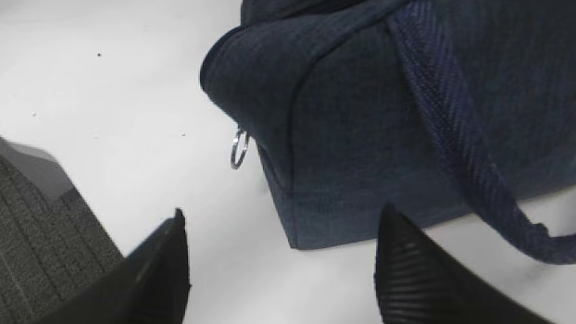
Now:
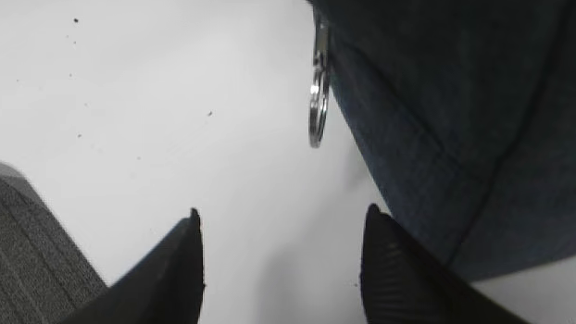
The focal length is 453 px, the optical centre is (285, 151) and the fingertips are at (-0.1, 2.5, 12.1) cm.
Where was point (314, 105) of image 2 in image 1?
[235, 148]
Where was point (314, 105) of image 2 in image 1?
[235, 148]
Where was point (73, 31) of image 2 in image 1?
[96, 61]
